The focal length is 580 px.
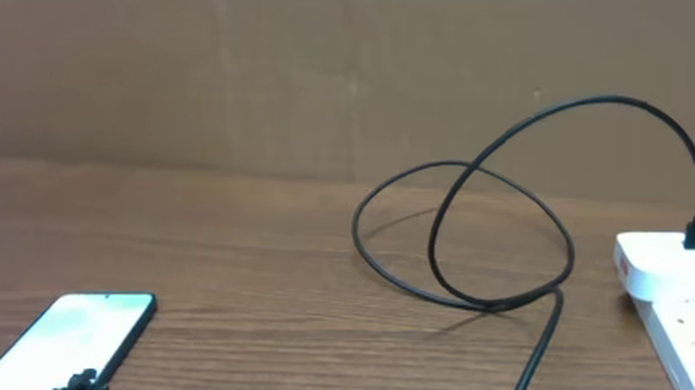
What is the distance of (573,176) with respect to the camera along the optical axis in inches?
23.07

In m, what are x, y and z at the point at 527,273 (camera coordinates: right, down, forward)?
(0.150, 0.065, 0.463)

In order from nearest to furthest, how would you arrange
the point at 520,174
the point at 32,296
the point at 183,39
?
the point at 32,296 < the point at 520,174 < the point at 183,39

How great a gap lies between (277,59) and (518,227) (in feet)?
1.013

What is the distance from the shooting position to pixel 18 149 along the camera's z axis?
2.567ft

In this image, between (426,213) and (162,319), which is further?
(426,213)

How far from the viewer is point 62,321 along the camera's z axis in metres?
0.427

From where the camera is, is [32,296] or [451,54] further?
[451,54]

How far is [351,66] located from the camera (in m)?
0.607

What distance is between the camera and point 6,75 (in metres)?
0.741

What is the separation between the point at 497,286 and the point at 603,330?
0.090 meters

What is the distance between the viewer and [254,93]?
2.140ft

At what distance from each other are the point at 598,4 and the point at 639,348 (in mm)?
320

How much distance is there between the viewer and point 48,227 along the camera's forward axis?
586 millimetres

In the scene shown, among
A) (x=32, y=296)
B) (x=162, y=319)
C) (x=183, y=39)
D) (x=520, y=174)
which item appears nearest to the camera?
(x=162, y=319)

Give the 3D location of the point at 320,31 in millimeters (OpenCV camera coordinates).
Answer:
(-26, -169, 603)

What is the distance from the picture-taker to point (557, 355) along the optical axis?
1.211 feet

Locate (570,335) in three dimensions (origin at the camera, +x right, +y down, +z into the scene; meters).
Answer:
(0.157, 0.099, 0.387)

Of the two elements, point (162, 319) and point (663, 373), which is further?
point (162, 319)

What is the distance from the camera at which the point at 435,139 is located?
61.3 centimetres

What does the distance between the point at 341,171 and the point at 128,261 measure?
0.244 metres

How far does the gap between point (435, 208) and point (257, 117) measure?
227 millimetres

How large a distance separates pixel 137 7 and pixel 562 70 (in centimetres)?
45.5
